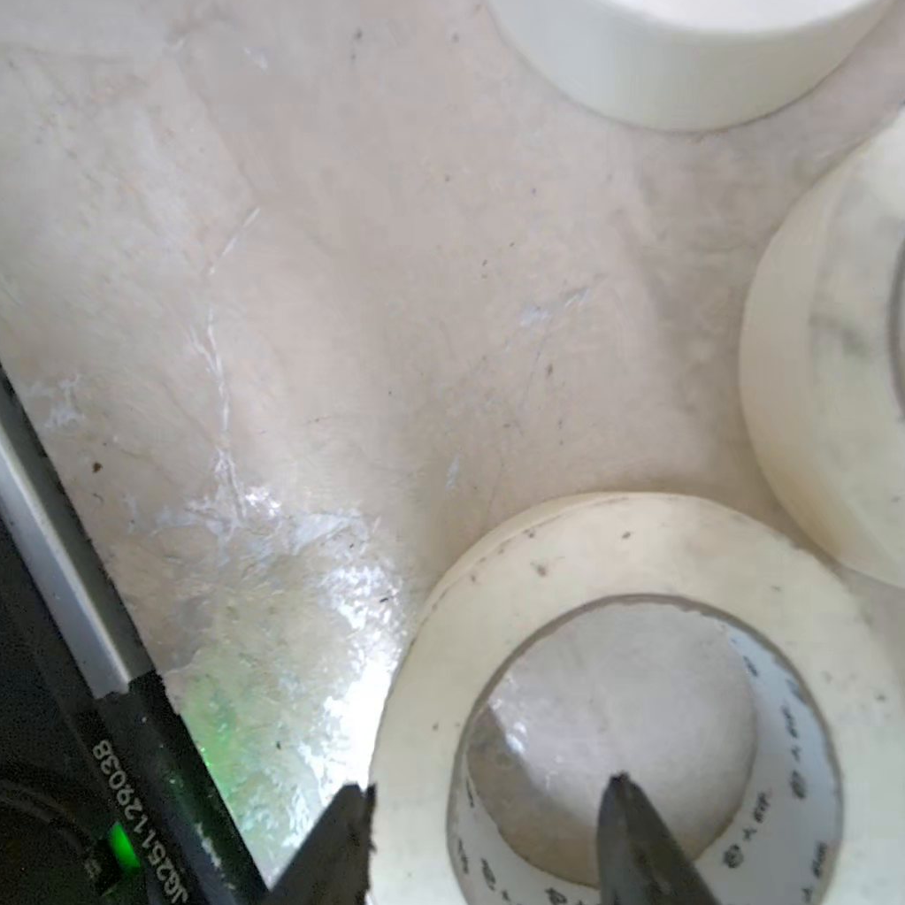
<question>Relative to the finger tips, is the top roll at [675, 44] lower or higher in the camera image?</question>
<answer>higher</answer>
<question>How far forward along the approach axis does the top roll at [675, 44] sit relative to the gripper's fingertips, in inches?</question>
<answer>3.4</answer>
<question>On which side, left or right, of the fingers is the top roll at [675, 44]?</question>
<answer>right</answer>
